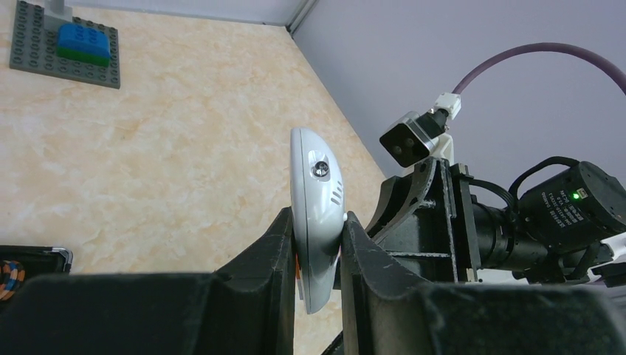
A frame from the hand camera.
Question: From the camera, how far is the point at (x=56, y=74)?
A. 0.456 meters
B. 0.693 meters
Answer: A.

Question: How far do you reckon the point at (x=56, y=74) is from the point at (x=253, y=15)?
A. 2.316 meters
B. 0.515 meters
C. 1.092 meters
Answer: B.

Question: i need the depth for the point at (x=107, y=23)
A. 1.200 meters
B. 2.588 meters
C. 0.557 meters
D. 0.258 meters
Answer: C.

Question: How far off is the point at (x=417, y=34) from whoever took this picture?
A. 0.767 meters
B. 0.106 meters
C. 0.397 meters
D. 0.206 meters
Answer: A.

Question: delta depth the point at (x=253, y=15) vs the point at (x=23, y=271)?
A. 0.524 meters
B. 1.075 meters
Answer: A.

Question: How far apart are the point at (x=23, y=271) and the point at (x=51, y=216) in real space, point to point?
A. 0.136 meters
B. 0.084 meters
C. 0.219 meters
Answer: B.

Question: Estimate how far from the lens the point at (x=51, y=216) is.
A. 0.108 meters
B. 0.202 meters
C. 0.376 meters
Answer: C.

